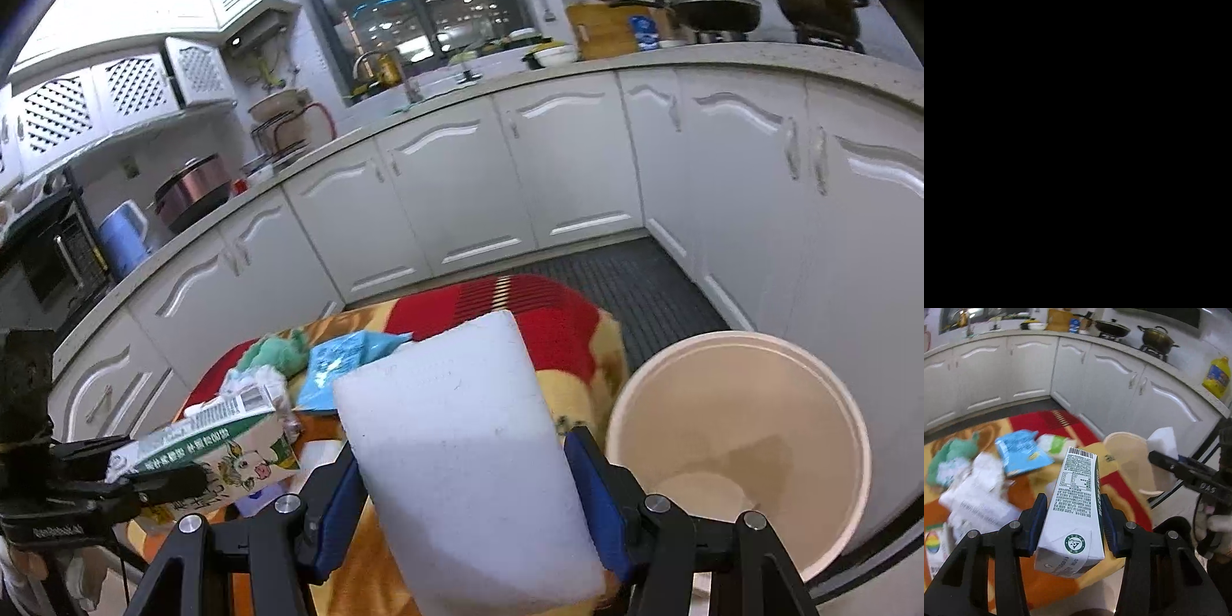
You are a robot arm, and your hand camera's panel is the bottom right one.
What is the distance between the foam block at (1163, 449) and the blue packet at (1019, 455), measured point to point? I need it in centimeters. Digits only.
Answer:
22.0
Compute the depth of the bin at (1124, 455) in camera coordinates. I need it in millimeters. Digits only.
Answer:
592
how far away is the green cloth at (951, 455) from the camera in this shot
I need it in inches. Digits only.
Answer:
7.1
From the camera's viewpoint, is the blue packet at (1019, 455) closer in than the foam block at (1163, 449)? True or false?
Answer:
false
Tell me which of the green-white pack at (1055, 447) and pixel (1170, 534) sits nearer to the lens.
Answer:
pixel (1170, 534)
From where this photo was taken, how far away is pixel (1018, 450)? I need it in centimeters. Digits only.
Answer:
23.5
